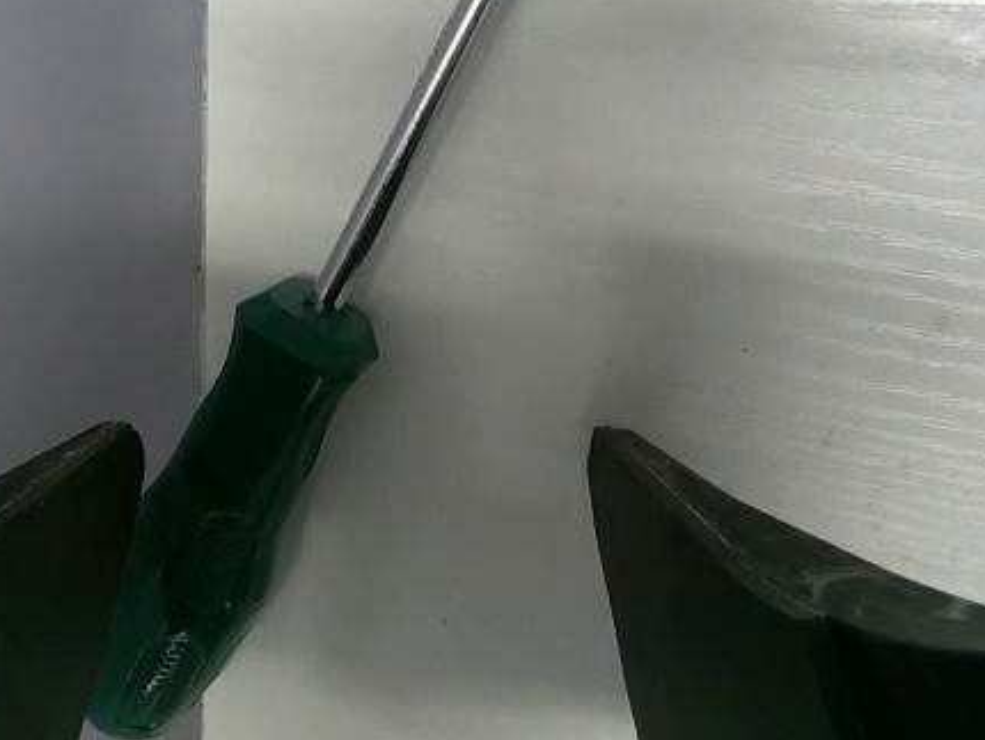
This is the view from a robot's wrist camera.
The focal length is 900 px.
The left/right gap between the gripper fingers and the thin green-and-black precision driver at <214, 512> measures 2.5 centimeters to the left.
